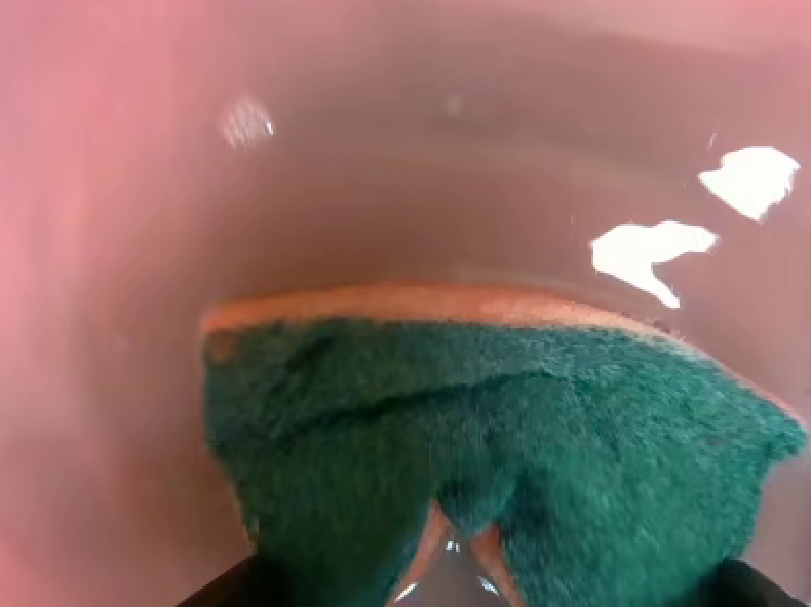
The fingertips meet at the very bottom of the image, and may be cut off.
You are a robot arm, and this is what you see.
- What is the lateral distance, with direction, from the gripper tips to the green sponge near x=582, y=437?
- Right 0.012 m.
